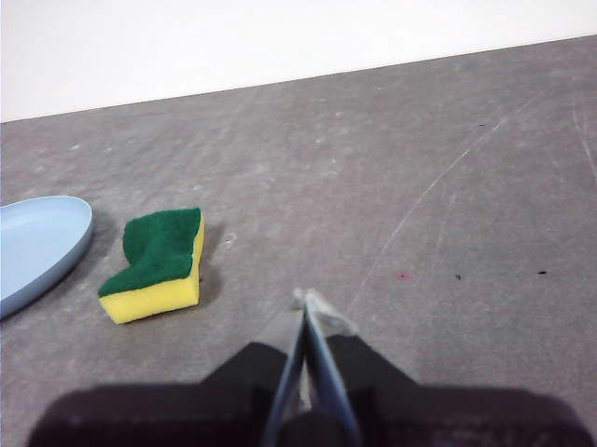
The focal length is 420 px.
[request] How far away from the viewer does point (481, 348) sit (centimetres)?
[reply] approx. 24.1 centimetres
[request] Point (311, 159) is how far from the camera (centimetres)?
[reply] approx. 47.9 centimetres
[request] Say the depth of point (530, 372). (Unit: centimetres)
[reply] approx. 22.4 centimetres
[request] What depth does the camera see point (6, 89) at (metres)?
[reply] approx. 0.857 metres
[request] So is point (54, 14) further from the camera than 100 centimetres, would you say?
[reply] no
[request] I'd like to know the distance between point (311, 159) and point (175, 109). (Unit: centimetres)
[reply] approx. 37.6 centimetres
